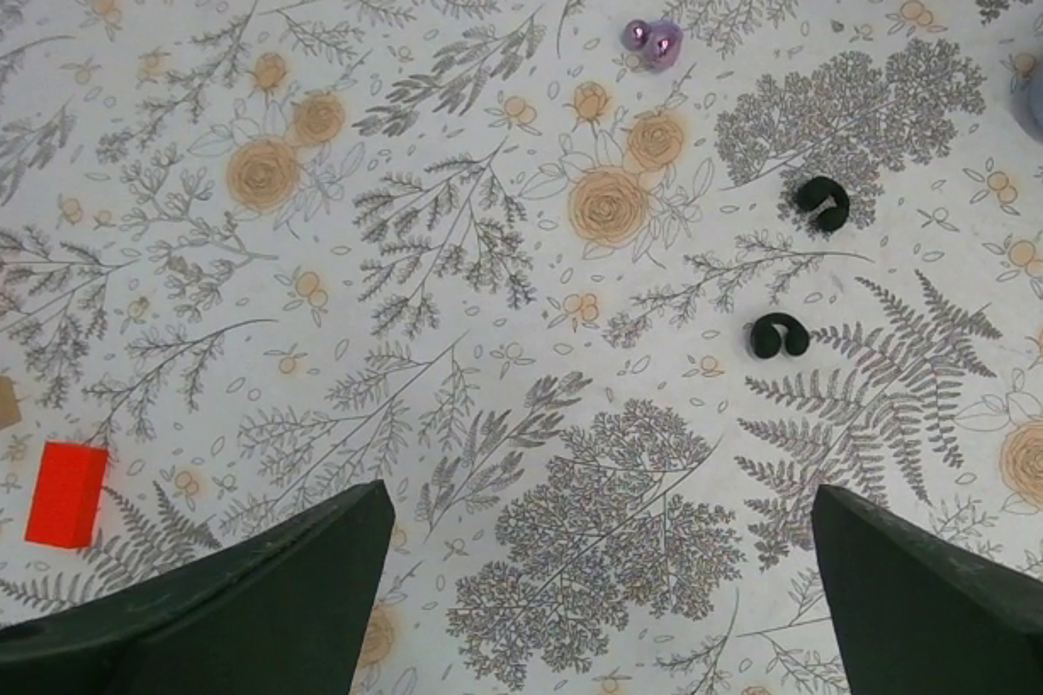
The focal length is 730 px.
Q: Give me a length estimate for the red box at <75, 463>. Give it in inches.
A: 2.0
